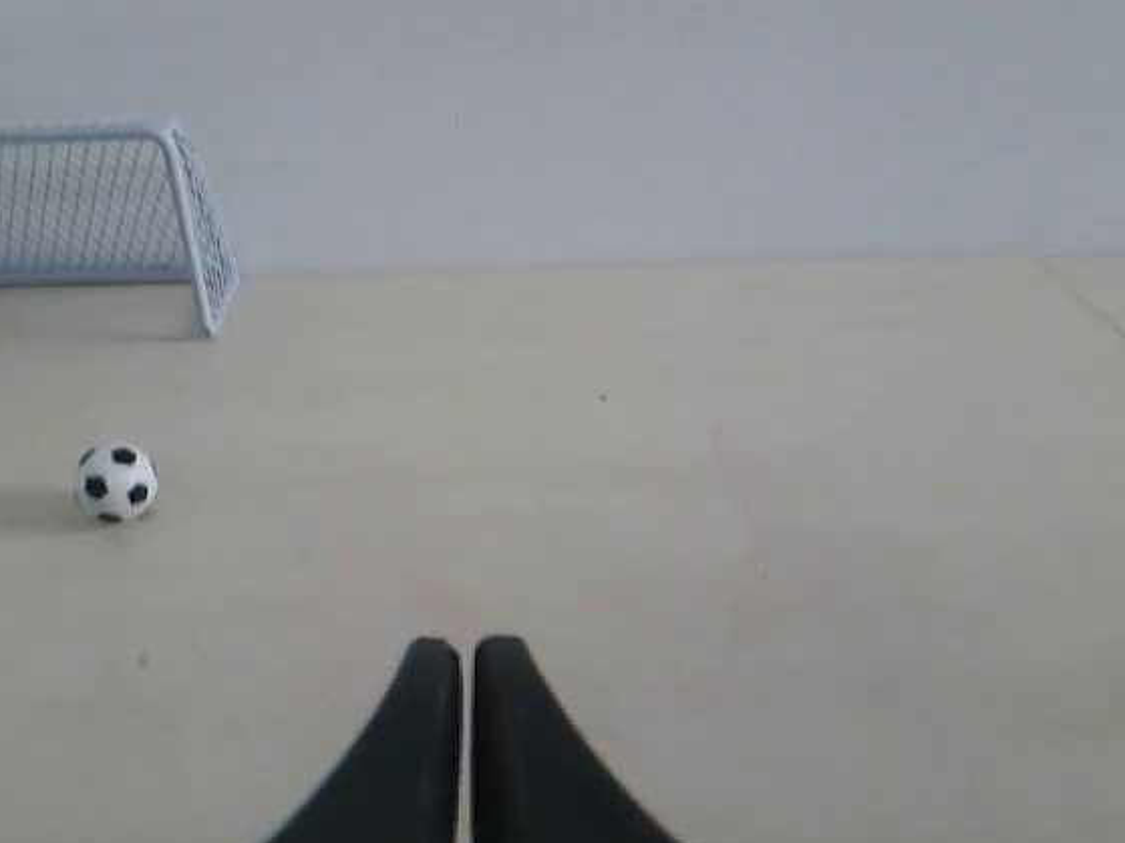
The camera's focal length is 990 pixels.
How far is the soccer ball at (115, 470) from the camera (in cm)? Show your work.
Real size ≈ 3.6 cm
Edge pixels: (115, 441), (115, 522)
Size in pixels = 522 - 441 = 81 px
Distance from the camera = focal length × real size / size in pixels = 990 × 3.6 / 81 = 44.0 cm
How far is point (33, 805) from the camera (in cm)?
33.2
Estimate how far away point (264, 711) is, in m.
0.362
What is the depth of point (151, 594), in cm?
41.6
